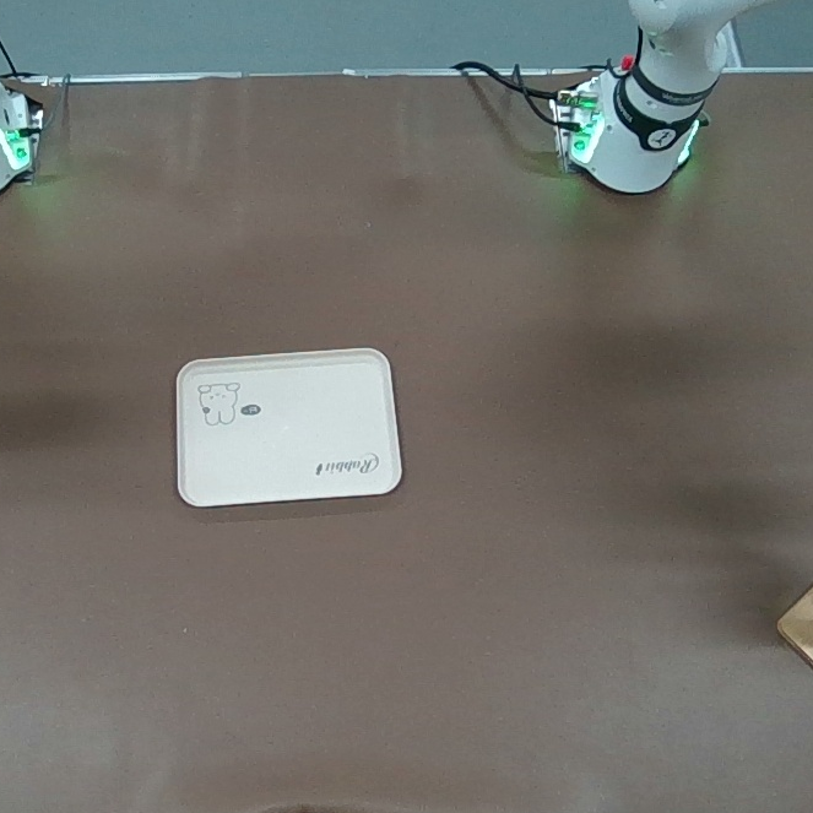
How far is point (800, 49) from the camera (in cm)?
237.1
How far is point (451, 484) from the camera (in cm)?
110.1
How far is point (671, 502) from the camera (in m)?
1.08
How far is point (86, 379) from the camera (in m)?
1.18
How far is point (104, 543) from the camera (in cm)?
108.7
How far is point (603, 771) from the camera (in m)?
0.97
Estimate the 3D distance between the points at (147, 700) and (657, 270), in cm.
95.2
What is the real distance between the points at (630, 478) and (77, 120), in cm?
102.9
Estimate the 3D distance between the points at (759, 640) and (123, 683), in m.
0.81
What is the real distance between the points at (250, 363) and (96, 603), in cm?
39.5
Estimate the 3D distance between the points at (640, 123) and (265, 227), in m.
0.56
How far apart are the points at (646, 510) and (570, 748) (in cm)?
32.7
